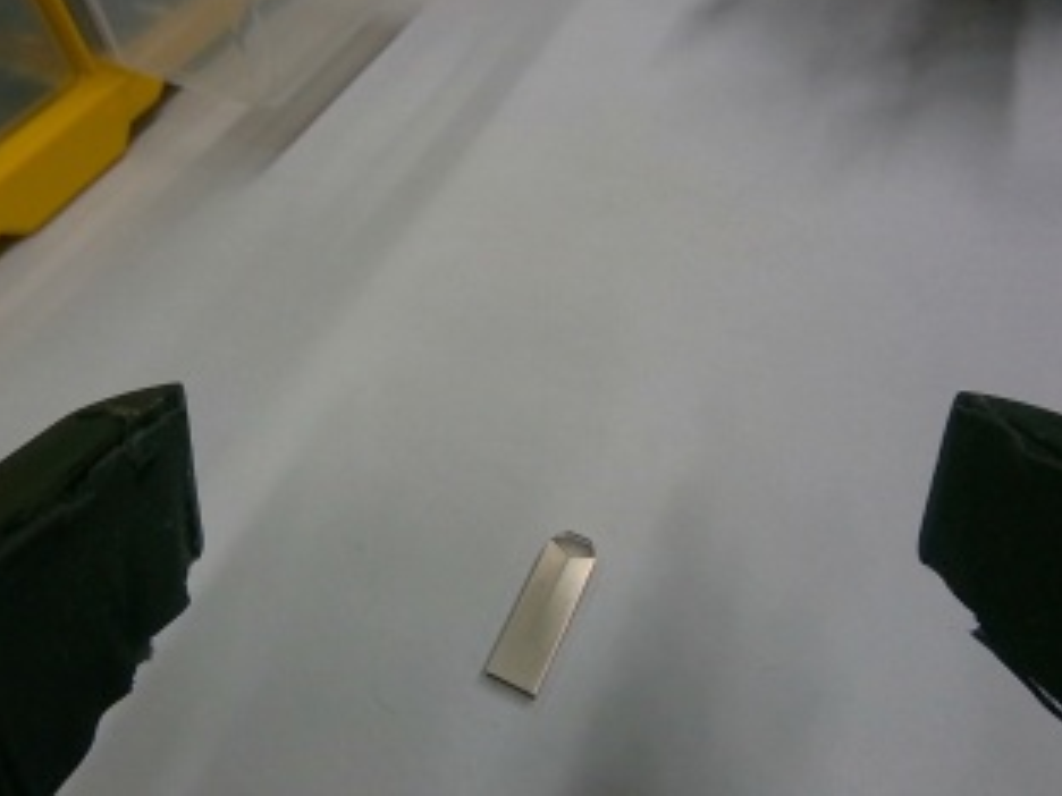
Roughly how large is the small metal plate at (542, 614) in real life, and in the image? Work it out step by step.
True span ≈ 3.9 cm
Edge pixels: (508, 686), (578, 535)
Apparent span = √((578 - 508)² + (686 - 535)²) = 166 px
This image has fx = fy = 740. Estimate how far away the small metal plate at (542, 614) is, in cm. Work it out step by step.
Depth = focal length × true span / apparent span = 740 × 3.9 / 166 = 17.4 cm
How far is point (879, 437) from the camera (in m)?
0.19
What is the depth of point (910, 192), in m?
0.24
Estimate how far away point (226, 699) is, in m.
0.16
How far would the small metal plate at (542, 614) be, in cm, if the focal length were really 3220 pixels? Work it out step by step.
Depth = focal length × true span / apparent span = 3220 × 3.9 / 166 = 75.7 cm
